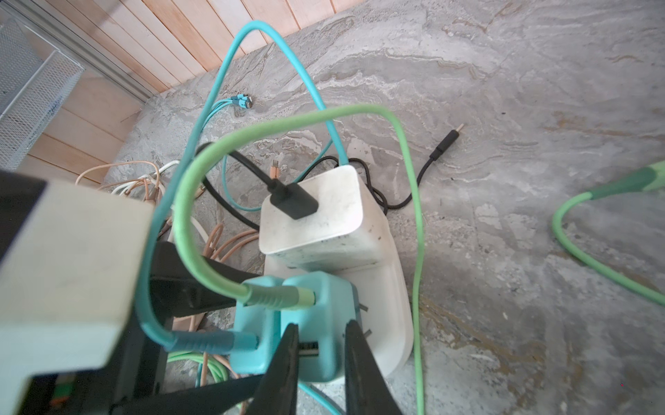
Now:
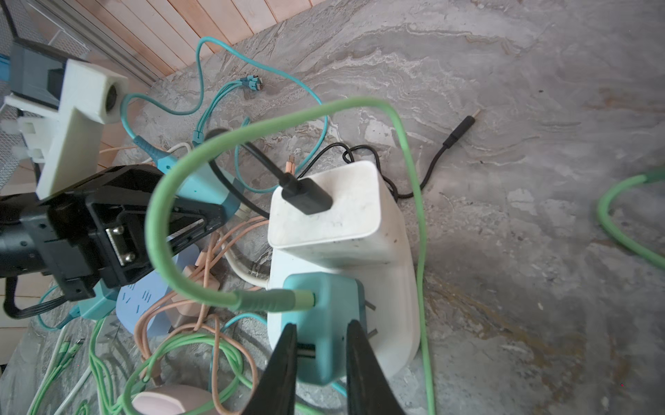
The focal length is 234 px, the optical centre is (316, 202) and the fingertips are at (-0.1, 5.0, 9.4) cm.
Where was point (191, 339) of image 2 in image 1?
[178, 355]
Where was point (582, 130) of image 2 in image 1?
[539, 149]
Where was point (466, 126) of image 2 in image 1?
[451, 139]
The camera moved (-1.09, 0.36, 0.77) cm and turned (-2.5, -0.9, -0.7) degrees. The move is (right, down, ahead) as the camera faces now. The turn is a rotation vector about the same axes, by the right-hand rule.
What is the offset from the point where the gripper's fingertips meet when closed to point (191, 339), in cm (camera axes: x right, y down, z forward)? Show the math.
Same point in image 1: (178, 355)
Lens distortion: small
Corrected for the turn = (178, 355) rotated by (2.5, 0.9, 0.7) degrees = (185, 338)
Shift in x = 185 - 191 = -6 px, too small to triangulate
Depth ≈ 19.7 cm
Right of the camera ≈ -10.5 cm
Down from the camera ≈ 10.9 cm
Offset = (right, down, depth) - fingertips = (-10.5, 10.9, 19.7) - (-0.1, 5.0, 9.4) = (-10.4, 5.9, 10.3) cm
Would closing now pinch that exact spot? no
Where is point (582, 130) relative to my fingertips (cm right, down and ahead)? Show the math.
Same point in image 1: (539, 149)
Lens distortion: small
Corrected for the turn = (539, 149) rotated by (2.5, 0.9, 0.7) degrees = (549, 140)
Shift in x = 549 - 582 = -33 px
Pixels from centre = 549 - 316 = 233 px
Depth = (focal length · move right - pixels from centre · move ahead) / shift = (234 · (-1.09) - 233 · 0.77) / (-33) = (-255.06 - 179.41) / (-33) = -434.47 / (-33) = 13.2 cm
Right of the camera ≈ 15.1 cm
Down from the camera ≈ -3.8 cm
Offset = (right, down, depth) - fingertips = (15.1, -3.8, 13.2) - (-0.1, 5.0, 9.4) = (15.2, -8.8, 3.8) cm
Would closing now pinch that exact spot? no
